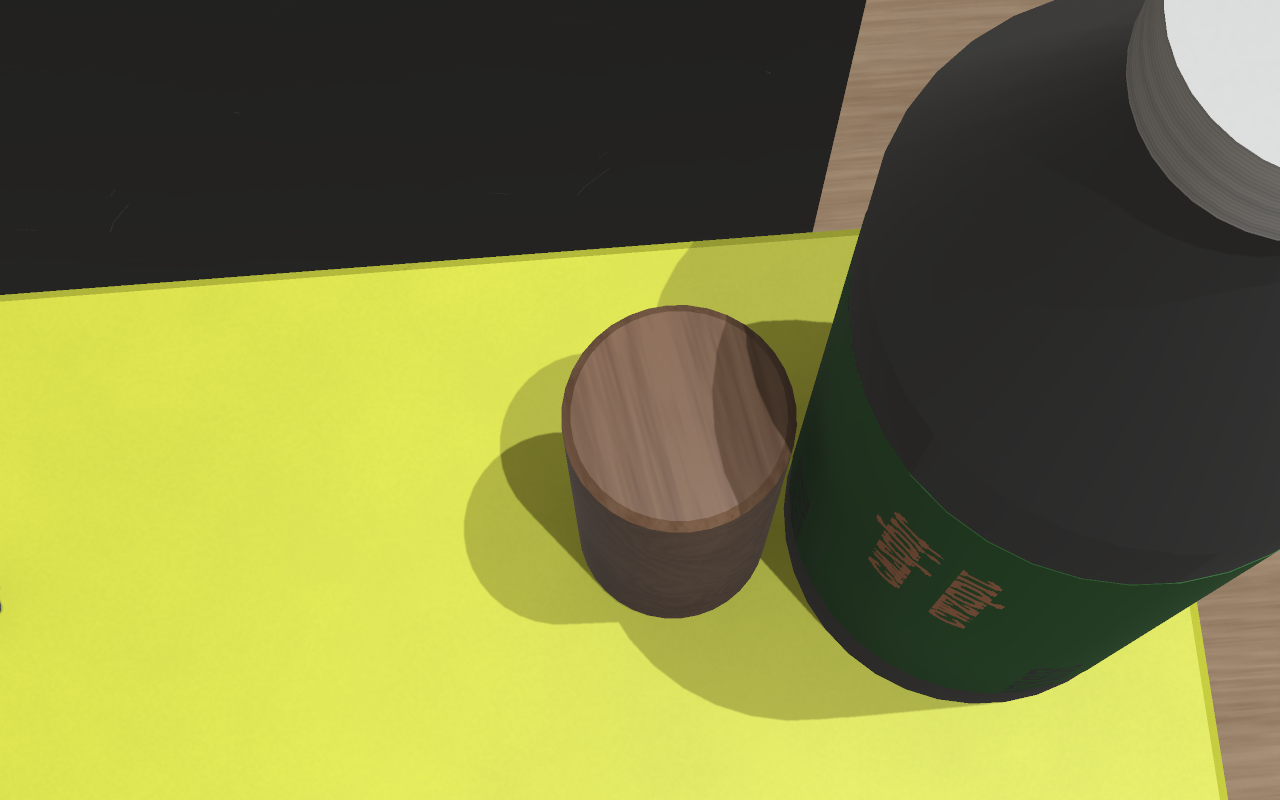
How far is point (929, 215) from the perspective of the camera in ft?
0.67

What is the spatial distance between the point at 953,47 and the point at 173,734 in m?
1.06

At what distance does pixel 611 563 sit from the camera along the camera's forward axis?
0.31m

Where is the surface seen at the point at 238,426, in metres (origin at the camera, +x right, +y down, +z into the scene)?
(-0.071, 0.005, 0.348)

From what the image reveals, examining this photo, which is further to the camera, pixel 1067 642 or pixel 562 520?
pixel 562 520

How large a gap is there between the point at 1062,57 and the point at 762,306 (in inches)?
6.40

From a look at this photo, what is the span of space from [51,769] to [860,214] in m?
1.00

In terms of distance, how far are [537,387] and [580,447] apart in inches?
3.23

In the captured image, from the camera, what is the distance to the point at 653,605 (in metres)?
0.33

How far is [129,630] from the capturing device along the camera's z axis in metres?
0.34

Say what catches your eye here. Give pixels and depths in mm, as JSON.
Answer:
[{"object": "cylinder", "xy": [676, 456], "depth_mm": 269}]

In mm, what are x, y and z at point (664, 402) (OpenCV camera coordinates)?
(3, 0, 271)

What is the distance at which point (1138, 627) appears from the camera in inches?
10.31

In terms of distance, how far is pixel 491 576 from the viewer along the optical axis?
1.119ft

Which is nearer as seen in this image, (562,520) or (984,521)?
(984,521)

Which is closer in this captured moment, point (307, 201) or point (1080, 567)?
point (1080, 567)

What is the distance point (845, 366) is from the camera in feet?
0.78

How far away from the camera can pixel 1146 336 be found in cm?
18.5
